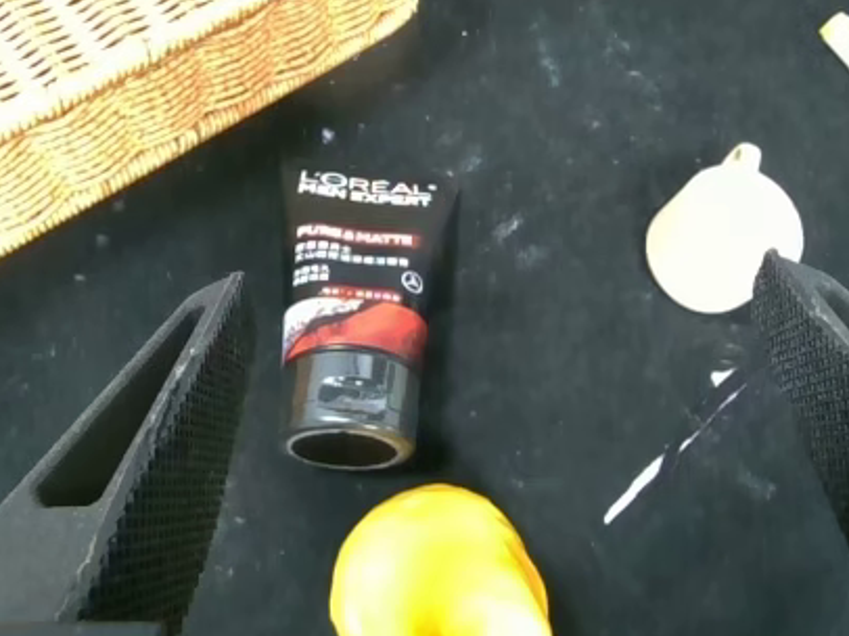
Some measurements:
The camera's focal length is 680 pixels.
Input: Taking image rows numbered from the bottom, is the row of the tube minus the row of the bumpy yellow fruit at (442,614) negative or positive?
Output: positive
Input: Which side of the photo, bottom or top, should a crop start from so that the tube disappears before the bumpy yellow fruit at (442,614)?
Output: top
